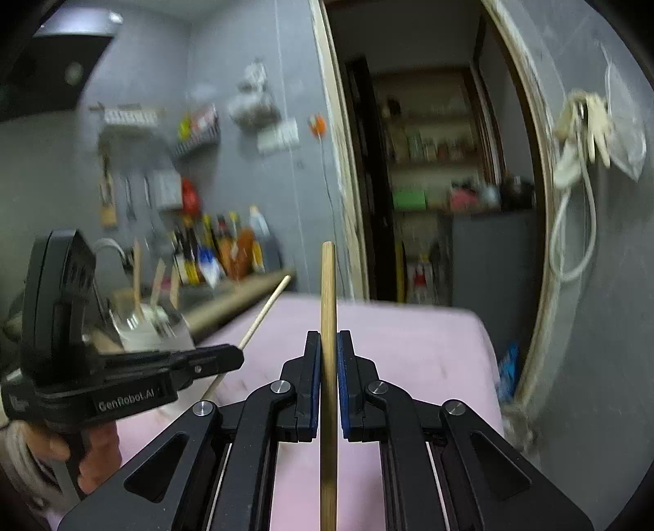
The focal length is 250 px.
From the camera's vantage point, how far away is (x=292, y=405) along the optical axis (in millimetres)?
73

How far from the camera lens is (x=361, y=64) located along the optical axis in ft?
4.189

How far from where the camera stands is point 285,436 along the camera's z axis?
0.065m

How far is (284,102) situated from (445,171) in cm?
149.7

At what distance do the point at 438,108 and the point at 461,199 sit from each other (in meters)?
0.839

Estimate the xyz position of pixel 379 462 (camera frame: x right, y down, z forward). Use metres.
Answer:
(0.049, 0.171, 0.174)

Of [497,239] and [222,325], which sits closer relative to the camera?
[222,325]

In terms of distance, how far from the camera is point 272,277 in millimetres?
867

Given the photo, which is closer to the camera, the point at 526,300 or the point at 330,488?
the point at 330,488

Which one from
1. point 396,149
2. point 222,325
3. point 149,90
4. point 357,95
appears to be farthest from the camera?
point 396,149

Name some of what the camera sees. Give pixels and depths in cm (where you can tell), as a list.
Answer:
- thicker tan chopstick (328, 285): 13.4 cm
- holder (147, 327)
- pale chopstick (265, 310)

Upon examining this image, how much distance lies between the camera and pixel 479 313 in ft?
3.456

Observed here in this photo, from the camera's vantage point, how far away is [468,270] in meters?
1.020

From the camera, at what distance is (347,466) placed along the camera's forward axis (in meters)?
0.178

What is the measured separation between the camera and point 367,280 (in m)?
0.904

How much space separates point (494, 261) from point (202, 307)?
1176 millimetres

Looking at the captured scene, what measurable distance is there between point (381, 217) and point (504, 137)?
41.70 inches

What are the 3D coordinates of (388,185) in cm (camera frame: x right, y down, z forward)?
(40.3, -54.9, 148.4)
